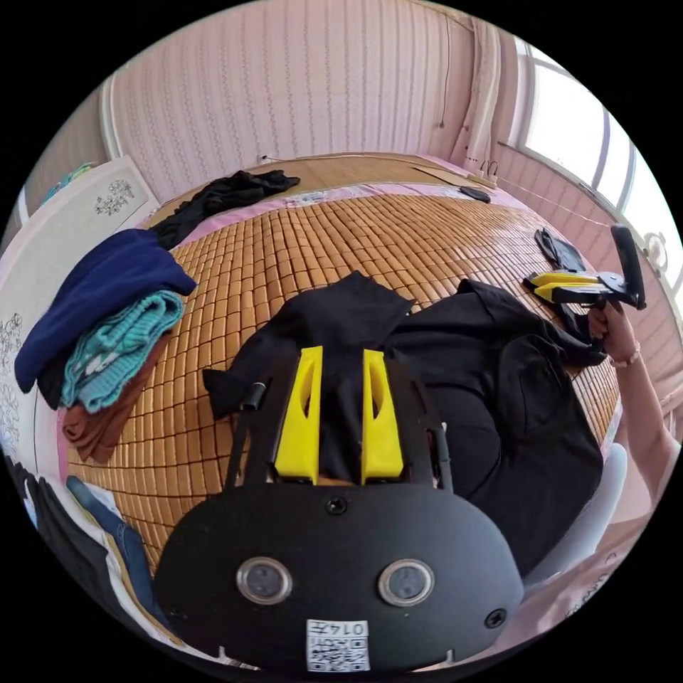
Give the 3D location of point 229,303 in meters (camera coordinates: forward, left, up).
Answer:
(0.289, 0.184, 0.073)

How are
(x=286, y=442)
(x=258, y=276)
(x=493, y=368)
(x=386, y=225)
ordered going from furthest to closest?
(x=386, y=225) > (x=258, y=276) > (x=493, y=368) > (x=286, y=442)

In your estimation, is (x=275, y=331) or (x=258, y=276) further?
(x=258, y=276)

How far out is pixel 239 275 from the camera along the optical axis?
1.058 ft

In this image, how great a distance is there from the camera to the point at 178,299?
0.227 metres

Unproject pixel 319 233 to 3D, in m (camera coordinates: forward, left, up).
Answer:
(0.391, 0.052, 0.250)

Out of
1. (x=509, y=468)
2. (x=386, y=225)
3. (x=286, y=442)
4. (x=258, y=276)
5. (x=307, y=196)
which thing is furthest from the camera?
(x=307, y=196)

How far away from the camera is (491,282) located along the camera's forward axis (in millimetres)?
319

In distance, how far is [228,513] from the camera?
4.0 centimetres

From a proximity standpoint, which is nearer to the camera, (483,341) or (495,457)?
(495,457)

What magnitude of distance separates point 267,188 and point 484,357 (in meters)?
0.769

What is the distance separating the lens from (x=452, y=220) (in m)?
0.450

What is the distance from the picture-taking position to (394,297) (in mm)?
284

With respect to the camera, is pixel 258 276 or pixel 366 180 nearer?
pixel 258 276

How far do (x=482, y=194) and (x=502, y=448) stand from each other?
3.275 feet

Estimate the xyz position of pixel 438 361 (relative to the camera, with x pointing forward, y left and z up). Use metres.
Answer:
(0.226, -0.114, -0.015)

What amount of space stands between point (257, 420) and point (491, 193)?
4.387ft

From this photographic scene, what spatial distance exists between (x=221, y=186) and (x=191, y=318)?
0.594 metres

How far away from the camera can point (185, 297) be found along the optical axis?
1.012 ft

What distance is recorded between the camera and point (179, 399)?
0.210 m

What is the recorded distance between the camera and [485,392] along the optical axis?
195 millimetres

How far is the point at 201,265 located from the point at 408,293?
1.389 feet

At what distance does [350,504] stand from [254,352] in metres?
0.224
